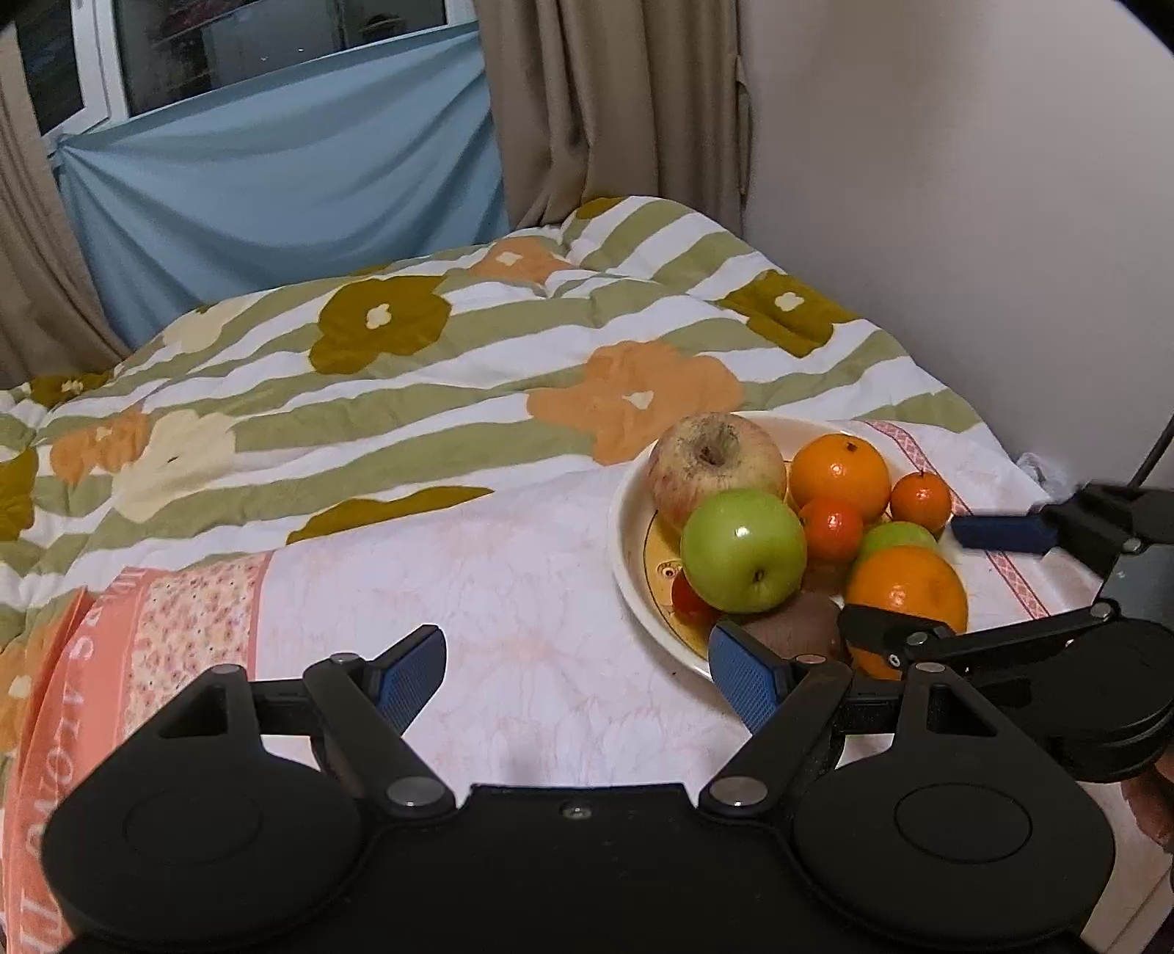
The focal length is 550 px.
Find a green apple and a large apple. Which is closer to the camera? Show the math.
Green apple: pixel (743, 544), depth ≈ 20.9 cm
Large apple: pixel (706, 455), depth ≈ 26.7 cm
Comparison: 20.9 < 26.7
Closer: green apple
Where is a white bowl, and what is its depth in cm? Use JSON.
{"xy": [629, 518], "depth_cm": 29.3}
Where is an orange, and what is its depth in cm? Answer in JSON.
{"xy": [910, 581], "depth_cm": 19.2}
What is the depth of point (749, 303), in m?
0.87
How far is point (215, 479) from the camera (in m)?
0.65
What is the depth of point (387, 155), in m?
1.10
